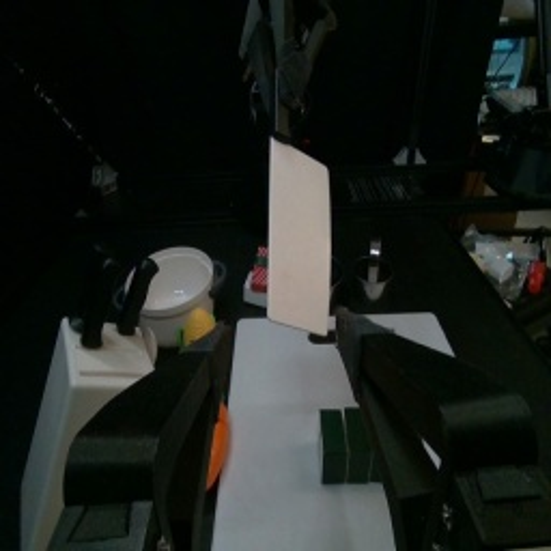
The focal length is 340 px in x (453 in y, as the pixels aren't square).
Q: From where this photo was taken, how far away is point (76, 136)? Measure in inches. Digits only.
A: 27.9
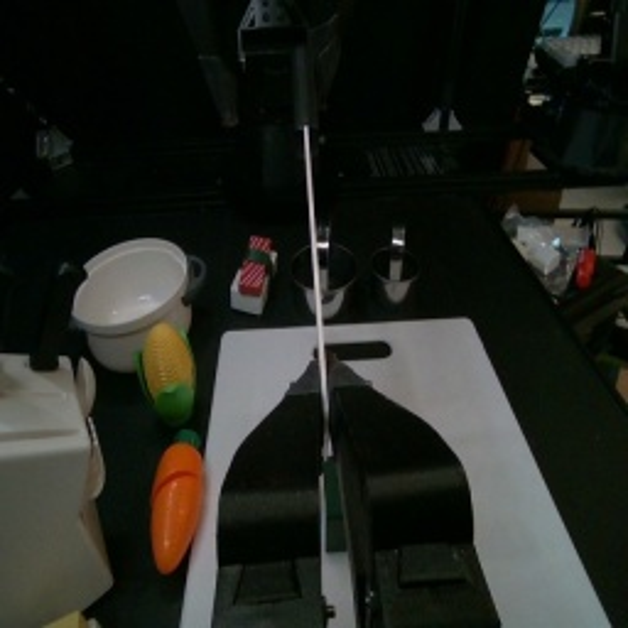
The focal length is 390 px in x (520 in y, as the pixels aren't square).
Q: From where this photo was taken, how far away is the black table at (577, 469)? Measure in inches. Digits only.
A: 12.8
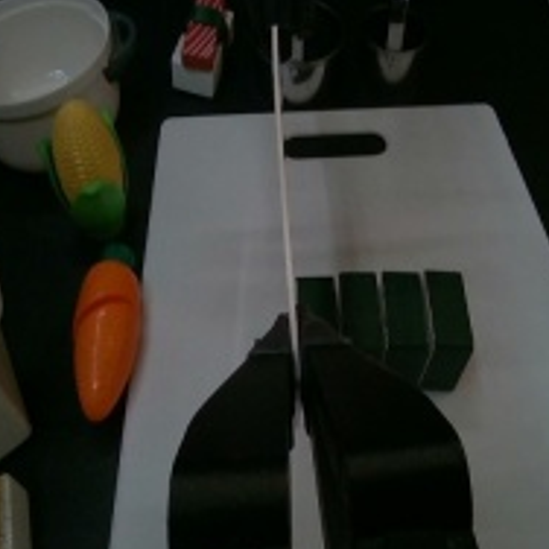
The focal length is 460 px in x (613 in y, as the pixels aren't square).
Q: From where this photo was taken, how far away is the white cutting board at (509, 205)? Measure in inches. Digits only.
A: 13.2
